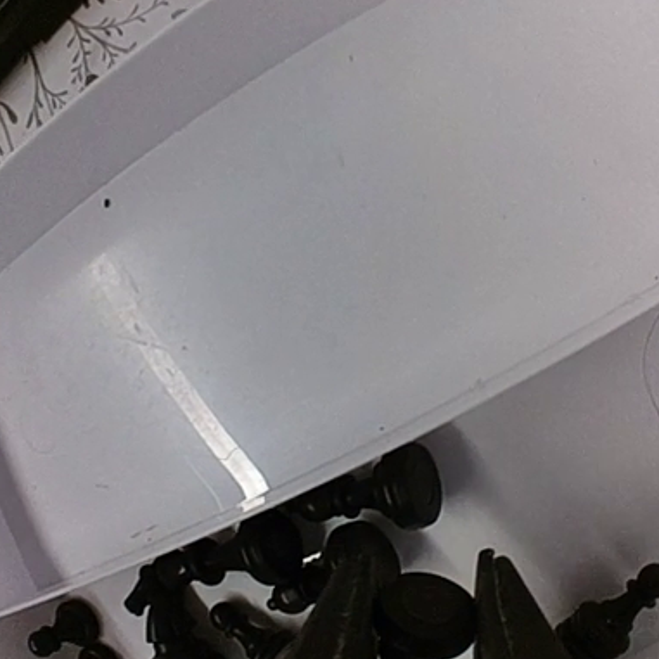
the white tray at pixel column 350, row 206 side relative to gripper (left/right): left
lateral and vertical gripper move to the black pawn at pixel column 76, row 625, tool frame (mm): left by 106; down by 68
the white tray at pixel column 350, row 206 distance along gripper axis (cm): 7
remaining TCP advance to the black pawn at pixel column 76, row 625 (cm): 2
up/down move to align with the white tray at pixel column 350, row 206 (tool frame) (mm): up by 43
